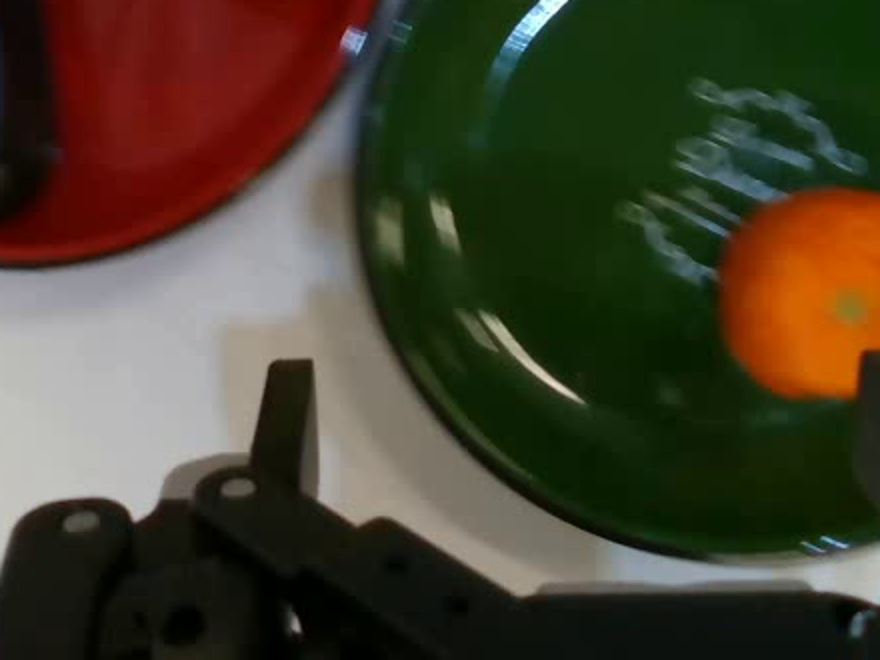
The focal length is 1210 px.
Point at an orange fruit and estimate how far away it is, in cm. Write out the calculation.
Position in the image: (837, 289)
Endpoints: (842, 189), (842, 399)
Size in the image = 399 - 189 = 210 px
True size: about 5.9 cm
Distance from the camera = focal length * true size / size in the image = 1210 * 5.9 / 210 = 34.0 cm
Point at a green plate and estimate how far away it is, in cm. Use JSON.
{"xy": [559, 99], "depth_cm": 39.1}
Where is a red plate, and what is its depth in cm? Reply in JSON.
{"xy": [177, 121], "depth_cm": 41.6}
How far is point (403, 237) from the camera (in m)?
0.384
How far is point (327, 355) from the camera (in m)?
0.405
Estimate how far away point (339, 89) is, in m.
0.380
